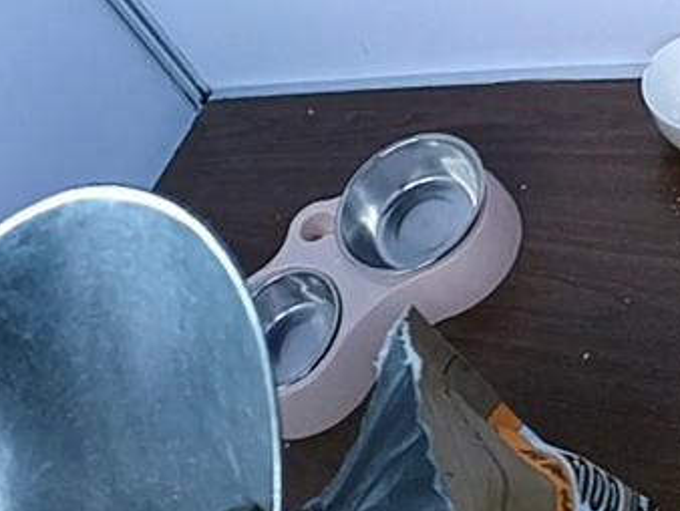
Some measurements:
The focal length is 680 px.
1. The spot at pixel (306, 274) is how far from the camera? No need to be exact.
596 mm
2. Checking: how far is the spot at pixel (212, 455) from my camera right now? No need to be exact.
116 mm
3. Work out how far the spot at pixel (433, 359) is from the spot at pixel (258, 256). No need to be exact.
524 mm
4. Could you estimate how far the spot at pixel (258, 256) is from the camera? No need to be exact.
710 mm
